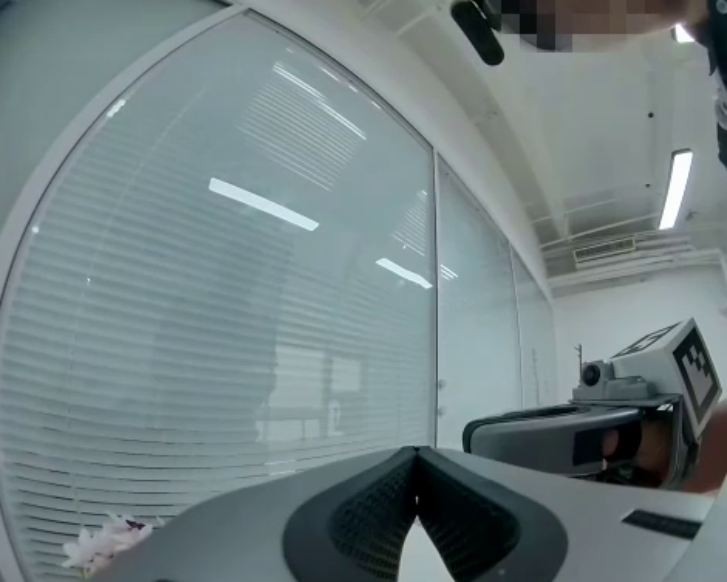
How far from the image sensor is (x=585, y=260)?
7.255ft

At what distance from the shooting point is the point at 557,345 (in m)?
2.315

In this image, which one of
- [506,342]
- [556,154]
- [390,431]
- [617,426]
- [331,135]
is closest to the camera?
[617,426]

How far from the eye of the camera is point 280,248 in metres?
0.531

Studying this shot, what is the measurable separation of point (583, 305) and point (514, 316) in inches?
79.83

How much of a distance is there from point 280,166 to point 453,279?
0.755 meters

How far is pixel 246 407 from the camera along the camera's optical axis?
403 mm

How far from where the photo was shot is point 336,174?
2.262ft

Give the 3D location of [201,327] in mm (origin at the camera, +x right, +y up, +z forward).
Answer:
(-295, -55, 397)

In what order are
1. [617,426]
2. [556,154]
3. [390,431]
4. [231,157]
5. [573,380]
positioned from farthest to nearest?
1. [573,380]
2. [556,154]
3. [390,431]
4. [231,157]
5. [617,426]

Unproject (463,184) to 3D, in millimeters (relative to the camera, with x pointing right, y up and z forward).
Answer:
(580, 673, 1317)

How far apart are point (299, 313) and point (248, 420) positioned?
241 mm

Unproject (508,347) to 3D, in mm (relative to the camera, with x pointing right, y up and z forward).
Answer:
(877, -329, 1215)

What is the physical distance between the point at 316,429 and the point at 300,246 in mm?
417

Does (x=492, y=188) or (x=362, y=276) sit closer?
(x=362, y=276)

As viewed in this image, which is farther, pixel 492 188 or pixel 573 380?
pixel 573 380

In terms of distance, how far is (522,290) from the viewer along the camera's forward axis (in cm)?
164.2

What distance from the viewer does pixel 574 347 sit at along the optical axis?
7.087ft

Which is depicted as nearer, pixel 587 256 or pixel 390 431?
pixel 390 431

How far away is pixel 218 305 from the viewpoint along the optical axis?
42.4 centimetres

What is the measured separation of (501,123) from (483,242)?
1.477m

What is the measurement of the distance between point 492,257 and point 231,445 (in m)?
1.534

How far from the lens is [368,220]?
72.8 cm
